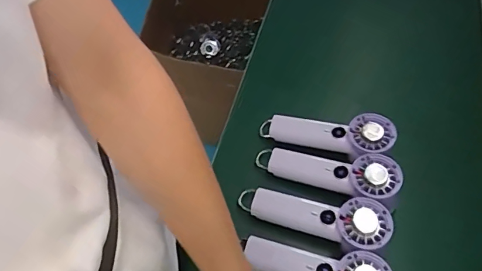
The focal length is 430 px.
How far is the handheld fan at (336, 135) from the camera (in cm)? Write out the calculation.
Edge pixels: (259, 134), (397, 132)
True span: about 20.0 cm
Span in the image = sqrt((397 - 259)^2 + (134 - 132)^2) = 138 px
Depth = focal length * true span / span in the image = 430 * 20.0 / 138 = 62.3 cm
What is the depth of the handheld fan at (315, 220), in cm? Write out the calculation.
Edge pixels: (237, 204), (393, 220)
True span: about 20.0 cm
Span in the image = sqrt((393 - 237)^2 + (220 - 204)^2) = 157 px
Depth = focal length * true span / span in the image = 430 * 20.0 / 157 = 54.8 cm
